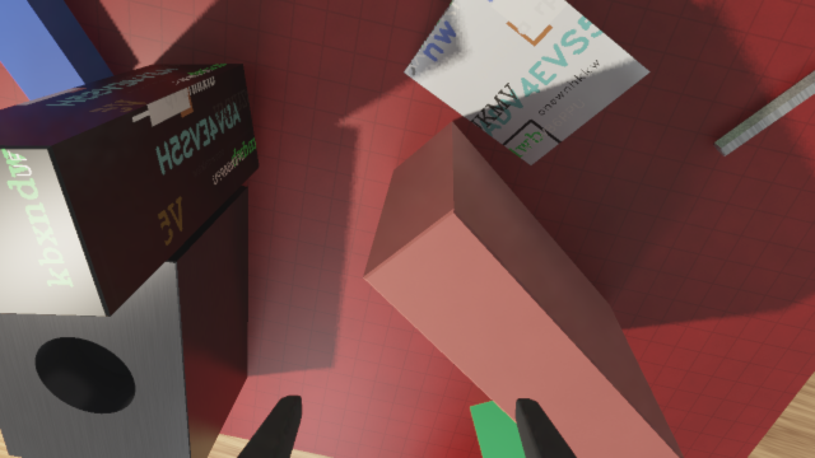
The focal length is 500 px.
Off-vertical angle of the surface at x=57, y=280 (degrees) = 90
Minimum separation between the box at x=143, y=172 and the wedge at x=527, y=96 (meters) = 0.075
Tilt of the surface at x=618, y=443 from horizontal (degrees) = 0
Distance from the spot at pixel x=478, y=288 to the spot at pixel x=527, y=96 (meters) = 0.102
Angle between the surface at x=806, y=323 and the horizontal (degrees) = 0
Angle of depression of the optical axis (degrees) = 63
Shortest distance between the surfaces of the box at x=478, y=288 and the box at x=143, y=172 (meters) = 0.069
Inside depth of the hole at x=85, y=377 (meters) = 0.025
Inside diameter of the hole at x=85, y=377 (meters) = 0.046
